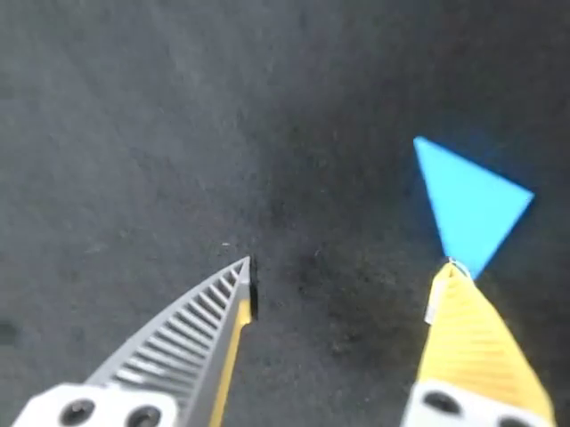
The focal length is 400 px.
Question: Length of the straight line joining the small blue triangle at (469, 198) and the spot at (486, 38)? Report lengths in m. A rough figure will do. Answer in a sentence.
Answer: The vector from the small blue triangle at (469, 198) to the spot at (486, 38) has a length of 0.04 metres.

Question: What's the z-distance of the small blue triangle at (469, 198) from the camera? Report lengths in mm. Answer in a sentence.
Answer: The small blue triangle at (469, 198) has a depth from the camera of 111 millimetres.

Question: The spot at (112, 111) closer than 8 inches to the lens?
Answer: Yes

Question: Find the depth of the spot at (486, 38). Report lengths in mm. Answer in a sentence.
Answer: Relative to the camera, the spot at (486, 38) sits at a depth of 107 millimetres.

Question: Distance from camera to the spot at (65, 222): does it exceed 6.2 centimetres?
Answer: Yes

